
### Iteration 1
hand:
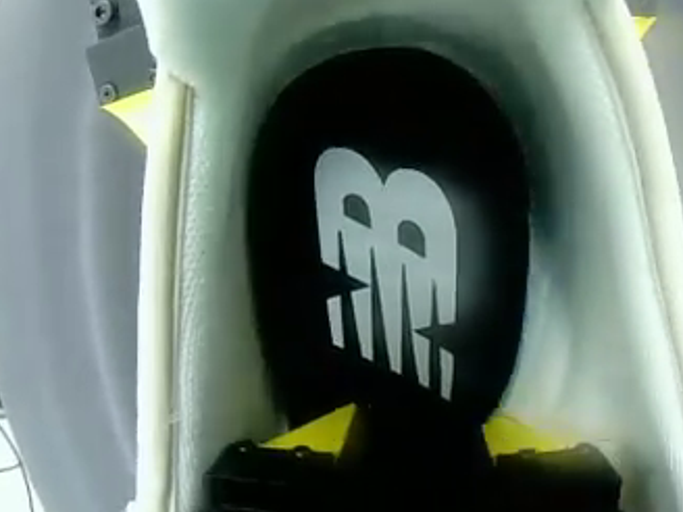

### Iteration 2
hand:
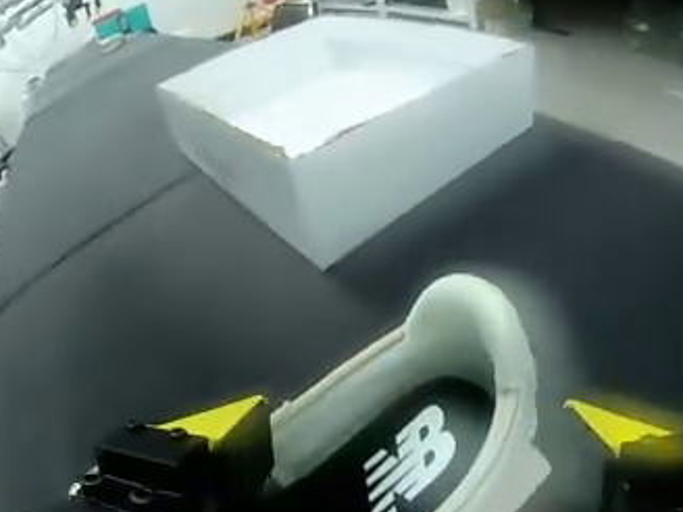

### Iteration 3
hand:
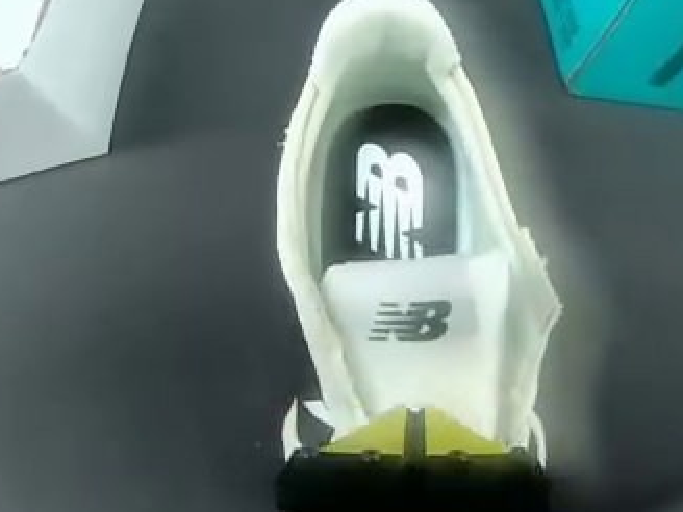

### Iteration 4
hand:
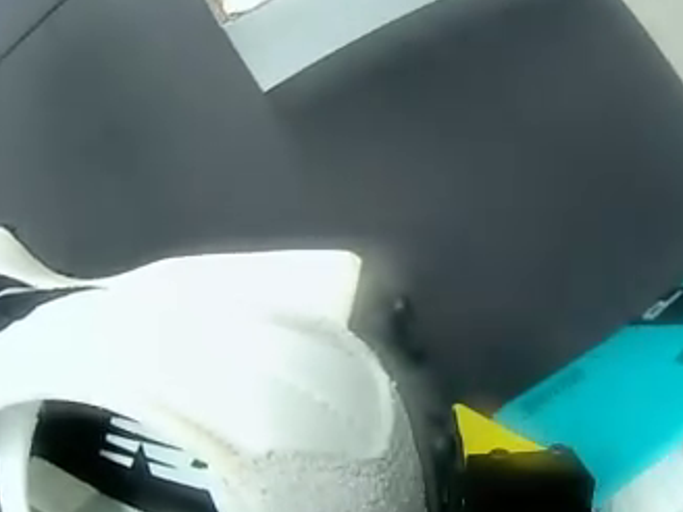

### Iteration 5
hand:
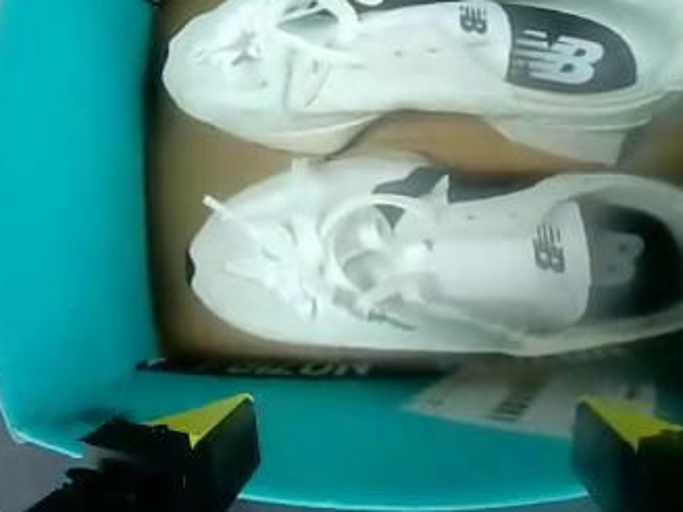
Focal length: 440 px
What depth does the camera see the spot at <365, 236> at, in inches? roughly 7.1 inches
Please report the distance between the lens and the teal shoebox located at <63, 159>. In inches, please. roughly 8.5 inches
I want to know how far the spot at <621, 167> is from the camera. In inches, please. roughly 9.0 inches
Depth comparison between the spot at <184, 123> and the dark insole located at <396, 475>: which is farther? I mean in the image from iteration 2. the spot at <184, 123>
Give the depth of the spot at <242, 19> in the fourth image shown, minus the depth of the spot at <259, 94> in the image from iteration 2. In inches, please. -14.6 inches
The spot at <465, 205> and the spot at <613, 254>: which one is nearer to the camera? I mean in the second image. the spot at <613, 254>
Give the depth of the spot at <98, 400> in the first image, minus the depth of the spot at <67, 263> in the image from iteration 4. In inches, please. -7.0 inches
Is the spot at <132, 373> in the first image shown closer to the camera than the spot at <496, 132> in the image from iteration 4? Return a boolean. true
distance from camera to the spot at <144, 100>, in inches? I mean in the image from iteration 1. roughly 3.0 inches
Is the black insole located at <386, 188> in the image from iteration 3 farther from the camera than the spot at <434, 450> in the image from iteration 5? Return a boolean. true
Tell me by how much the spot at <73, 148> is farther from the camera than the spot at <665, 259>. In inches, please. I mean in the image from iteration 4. roughly 2.8 inches
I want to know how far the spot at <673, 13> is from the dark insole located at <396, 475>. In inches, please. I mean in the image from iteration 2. roughly 165.2 inches
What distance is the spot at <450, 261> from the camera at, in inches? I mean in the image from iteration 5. roughly 6.9 inches
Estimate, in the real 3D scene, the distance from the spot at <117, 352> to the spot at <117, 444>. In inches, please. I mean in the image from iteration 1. roughly 1.7 inches
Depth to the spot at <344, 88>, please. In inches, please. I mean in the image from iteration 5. roughly 7.3 inches
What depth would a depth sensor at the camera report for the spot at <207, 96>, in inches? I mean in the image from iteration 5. roughly 8.8 inches
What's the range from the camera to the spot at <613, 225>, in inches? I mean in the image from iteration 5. roughly 7.6 inches
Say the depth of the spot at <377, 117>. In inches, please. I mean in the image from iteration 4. roughly 12.3 inches
